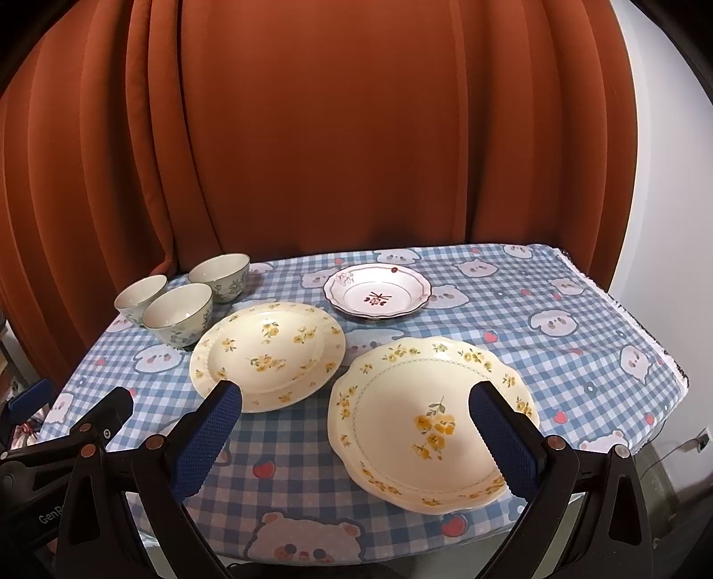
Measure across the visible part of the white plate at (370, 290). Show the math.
True size ~ 17.1 cm
Edge pixels: (324, 291), (431, 291)
Size in pixels = 431 - 324 = 107 px
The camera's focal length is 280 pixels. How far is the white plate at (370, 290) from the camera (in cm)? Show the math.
Depth = focal length * true size / size in pixels = 280 * 17.1 / 107 = 44.7 cm
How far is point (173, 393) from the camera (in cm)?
29.7
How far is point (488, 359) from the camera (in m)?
0.293
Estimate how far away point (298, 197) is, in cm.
55.7
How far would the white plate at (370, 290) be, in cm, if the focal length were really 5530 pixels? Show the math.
Depth = focal length * true size / size in pixels = 5530 * 17.1 / 107 = 883.8 cm
